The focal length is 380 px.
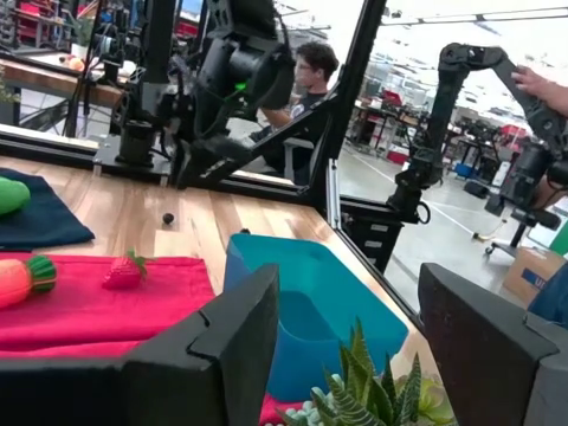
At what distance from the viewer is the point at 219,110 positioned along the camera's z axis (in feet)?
1.560

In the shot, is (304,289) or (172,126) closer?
(304,289)

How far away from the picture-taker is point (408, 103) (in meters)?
4.279

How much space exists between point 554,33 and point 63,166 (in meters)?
4.300

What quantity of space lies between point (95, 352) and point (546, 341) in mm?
326

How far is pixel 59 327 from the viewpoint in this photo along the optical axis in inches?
12.81

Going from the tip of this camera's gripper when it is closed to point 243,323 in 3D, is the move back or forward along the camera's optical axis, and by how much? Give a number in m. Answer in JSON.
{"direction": "back", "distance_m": 0.037}

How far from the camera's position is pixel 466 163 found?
168.40 inches

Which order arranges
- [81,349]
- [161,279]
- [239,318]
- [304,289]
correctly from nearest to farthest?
[239,318] < [81,349] < [161,279] < [304,289]

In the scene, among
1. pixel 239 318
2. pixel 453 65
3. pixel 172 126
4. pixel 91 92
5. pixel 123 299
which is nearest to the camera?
pixel 239 318

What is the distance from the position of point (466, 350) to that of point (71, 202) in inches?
23.46

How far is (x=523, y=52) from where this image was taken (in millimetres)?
3573

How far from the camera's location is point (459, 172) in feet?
14.174

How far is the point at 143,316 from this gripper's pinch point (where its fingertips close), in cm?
31.0

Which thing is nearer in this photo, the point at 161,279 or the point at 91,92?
the point at 161,279

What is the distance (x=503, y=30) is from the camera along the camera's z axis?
11.876ft

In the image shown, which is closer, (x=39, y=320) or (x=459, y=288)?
(x=459, y=288)

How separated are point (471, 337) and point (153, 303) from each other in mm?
366

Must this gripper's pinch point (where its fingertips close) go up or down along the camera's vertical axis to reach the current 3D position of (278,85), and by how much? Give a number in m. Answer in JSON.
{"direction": "up", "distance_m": 0.171}

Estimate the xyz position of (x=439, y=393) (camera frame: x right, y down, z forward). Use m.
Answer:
(0.105, 0.122, 0.247)

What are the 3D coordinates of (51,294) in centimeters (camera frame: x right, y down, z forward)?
(-21.3, 7.5, 37.3)

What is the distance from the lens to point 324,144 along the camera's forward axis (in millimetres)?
794

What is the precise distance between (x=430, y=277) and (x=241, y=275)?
0.294 m

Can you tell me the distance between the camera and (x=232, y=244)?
0.407 m

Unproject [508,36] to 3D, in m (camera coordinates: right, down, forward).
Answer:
(2.236, -1.770, 3.613)

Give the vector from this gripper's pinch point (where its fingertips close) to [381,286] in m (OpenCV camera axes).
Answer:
(0.126, 0.091, 0.456)

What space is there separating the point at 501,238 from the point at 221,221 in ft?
13.779
